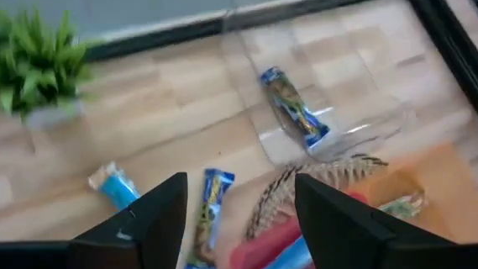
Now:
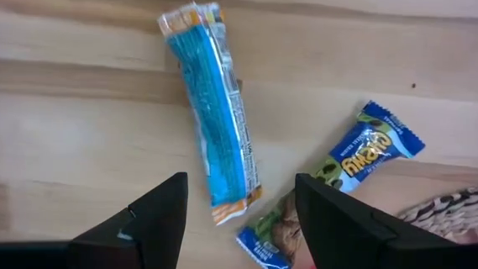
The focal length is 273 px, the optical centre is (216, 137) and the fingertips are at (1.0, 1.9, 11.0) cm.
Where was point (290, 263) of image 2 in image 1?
[216, 268]
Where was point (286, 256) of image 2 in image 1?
[212, 264]
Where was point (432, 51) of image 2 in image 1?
[217, 137]
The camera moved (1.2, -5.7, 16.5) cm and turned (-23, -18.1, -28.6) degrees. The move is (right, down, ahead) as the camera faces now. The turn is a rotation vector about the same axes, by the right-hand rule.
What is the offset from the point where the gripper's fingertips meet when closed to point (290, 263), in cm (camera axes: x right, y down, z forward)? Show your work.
Same point in image 1: (216, 268)
Lens distortion: small
Without the rotation = (216, 268) rotated by (23, 18.1, 28.6) degrees = (265, 160)
Disparity in y = 160 - 263 = -103 px
Pixels from centre = 160 - 137 = 23 px
Depth = (focal length × move down - pixels from centre × move ahead) / disparity = (273 × (-5.7) - 23 × 16.5) / (-103) = (-1556.1 - 379.5) / (-103) = -1935.6 / (-103) = 18.8 cm
Right of the camera = (x - centre x) × depth / focal length = (290 - 216) × 18.8 / 273 = 5.1 cm
Down from the camera = (y - centre y) × depth / focal length = (263 - 137) × 18.8 / 273 = 8.7 cm
From the fingertips = (right, down, depth) - fingertips = (5.1, 8.7, 18.8) - (1.0, 1.9, 11.0) = (4.1, 6.8, 7.8) cm
Between the fingers? no
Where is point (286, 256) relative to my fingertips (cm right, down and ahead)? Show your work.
Same point in image 1: (212, 264)
Lens distortion: small
Without the rotation = (212, 264) rotated by (23, 18.1, 28.6) degrees = (264, 156)
Disparity in y = 156 - 256 = -100 px
Pixels from centre = 156 - 137 = 19 px
Depth = (focal length × move down - pixels from centre × move ahead) / disparity = (273 × (-5.7) - 19 × 16.5) / (-100) = (-1556.1 - 313.5) / (-100) = -1869.6 / (-100) = 18.7 cm
Right of the camera = (x - centre x) × depth / focal length = (286 - 216) × 18.7 / 273 = 4.8 cm
Down from the camera = (y - centre y) × depth / focal length = (256 - 137) × 18.7 / 273 = 8.2 cm
From the fingertips = (right, down, depth) - fingertips = (4.8, 8.2, 18.7) - (1.0, 1.9, 11.0) = (3.8, 6.3, 7.7) cm
Between the fingers? no
